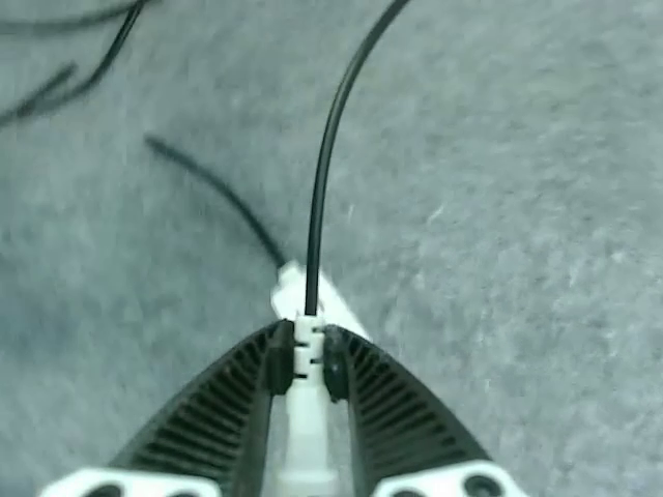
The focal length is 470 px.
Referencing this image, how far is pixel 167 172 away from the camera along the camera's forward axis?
10.48 inches

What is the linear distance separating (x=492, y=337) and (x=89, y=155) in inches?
9.74

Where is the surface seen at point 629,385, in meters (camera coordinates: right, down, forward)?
(0.126, 0.060, 0.205)

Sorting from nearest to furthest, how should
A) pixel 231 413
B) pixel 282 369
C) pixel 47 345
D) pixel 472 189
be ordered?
pixel 231 413
pixel 282 369
pixel 472 189
pixel 47 345

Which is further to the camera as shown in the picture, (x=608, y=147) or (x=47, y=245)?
(x=47, y=245)

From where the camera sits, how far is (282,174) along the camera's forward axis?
0.833ft

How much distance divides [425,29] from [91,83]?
0.663 feet

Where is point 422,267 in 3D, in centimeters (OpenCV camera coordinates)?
(3.9, 0.9, 23.1)

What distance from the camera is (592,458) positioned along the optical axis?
20.3 cm

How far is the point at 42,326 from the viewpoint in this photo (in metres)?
0.26

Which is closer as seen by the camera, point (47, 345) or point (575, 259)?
point (575, 259)

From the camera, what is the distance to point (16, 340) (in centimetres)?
26.2

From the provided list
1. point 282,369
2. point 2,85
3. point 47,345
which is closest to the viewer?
point 282,369

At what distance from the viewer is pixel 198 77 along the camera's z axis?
0.28m

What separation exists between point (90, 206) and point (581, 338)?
0.27 meters

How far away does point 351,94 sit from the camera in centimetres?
25.6

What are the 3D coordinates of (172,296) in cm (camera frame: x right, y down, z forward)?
(-9.1, 2.5, 25.1)

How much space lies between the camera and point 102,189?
0.891 ft

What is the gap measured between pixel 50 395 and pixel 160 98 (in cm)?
17.7

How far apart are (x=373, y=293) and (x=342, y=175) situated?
65 mm

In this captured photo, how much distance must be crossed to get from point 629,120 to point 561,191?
0.159 ft

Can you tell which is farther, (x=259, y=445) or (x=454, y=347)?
(x=454, y=347)

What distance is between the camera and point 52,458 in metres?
0.25
